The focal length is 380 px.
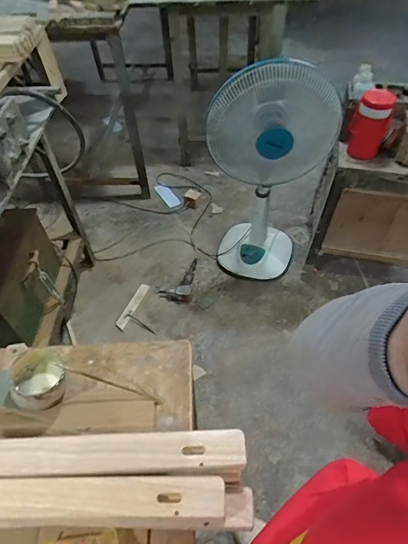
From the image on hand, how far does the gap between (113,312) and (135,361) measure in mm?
1186

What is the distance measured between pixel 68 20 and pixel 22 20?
806mm

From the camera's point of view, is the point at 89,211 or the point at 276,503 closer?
the point at 276,503

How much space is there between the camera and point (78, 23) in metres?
1.683

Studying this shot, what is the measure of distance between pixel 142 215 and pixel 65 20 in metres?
0.964

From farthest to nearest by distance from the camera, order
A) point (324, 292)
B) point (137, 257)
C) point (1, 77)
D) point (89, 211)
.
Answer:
1. point (89, 211)
2. point (137, 257)
3. point (324, 292)
4. point (1, 77)

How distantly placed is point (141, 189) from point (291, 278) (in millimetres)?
1021

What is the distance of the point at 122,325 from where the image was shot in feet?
5.431

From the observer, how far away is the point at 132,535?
1.599 ft

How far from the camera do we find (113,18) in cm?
170.4

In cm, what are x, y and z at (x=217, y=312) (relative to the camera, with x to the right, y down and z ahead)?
(5.9, 18.2, 169.7)

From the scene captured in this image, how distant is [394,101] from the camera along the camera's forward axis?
4.711 ft

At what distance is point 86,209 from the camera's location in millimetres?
2185

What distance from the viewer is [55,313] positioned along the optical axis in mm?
1419

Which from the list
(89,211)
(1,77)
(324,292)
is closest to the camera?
(1,77)

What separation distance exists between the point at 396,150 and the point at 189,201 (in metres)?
1.125

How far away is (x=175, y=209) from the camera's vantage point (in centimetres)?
222.2

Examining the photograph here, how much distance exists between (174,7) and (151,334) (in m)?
1.778

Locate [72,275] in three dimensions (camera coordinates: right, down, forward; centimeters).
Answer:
(-57.0, 1.3, 163.1)

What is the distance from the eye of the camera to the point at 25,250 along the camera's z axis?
1347 mm

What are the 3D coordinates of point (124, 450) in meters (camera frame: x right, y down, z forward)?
(-0.099, 0.222, 0.470)

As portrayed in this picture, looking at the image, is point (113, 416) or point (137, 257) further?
point (137, 257)
